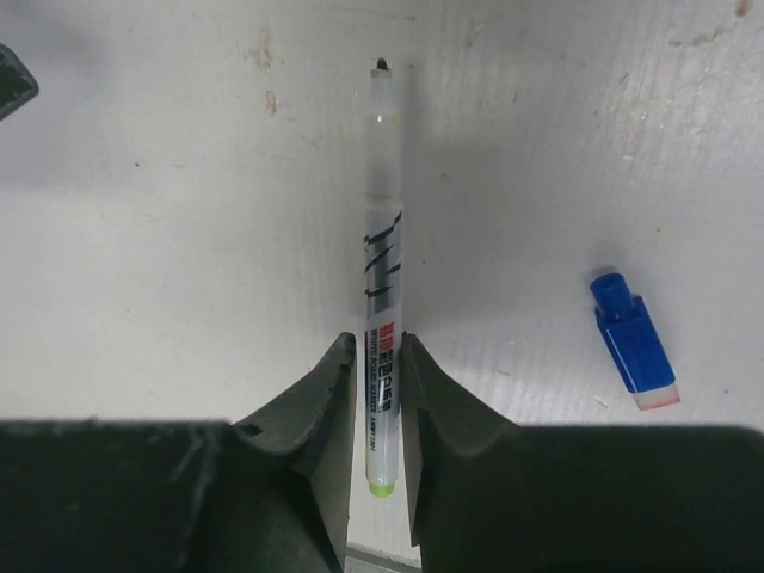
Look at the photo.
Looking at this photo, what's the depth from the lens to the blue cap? Around 12.3 centimeters
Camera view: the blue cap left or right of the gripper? Right
